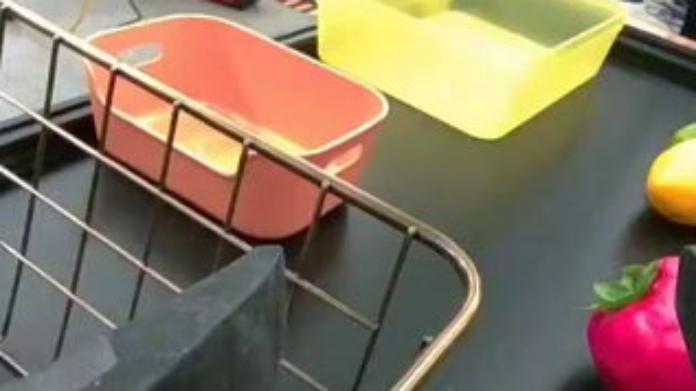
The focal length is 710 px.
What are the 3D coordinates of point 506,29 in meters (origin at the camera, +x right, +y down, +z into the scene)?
(0.163, -0.170, 0.709)

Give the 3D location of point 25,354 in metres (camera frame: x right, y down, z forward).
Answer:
(-0.122, 0.060, 0.289)

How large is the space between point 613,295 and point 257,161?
6.62 inches

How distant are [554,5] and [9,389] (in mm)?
680

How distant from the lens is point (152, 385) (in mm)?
68

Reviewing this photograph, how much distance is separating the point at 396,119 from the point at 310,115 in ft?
0.327

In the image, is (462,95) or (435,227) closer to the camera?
(435,227)

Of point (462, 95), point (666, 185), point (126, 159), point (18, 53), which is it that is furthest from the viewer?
point (18, 53)

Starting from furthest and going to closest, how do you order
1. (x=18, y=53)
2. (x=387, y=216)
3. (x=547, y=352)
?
(x=18, y=53) > (x=547, y=352) > (x=387, y=216)

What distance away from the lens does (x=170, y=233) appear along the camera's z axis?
1.194ft

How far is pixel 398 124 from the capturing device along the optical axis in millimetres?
501

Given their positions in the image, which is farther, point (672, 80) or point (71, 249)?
point (672, 80)

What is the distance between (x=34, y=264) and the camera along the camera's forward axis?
33.2 centimetres

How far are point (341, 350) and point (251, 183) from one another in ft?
0.286

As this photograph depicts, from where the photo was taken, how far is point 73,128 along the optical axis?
40.3 cm

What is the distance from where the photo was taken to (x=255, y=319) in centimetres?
9.3

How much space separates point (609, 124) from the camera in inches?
22.05

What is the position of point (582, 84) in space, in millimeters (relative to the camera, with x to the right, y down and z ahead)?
(214, -101, 623)

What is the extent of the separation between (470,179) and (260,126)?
13.7 centimetres

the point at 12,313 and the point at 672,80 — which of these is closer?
the point at 12,313

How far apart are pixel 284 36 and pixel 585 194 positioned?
10.23 inches

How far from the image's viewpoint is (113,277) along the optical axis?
13.10 inches

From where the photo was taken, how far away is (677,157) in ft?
1.416
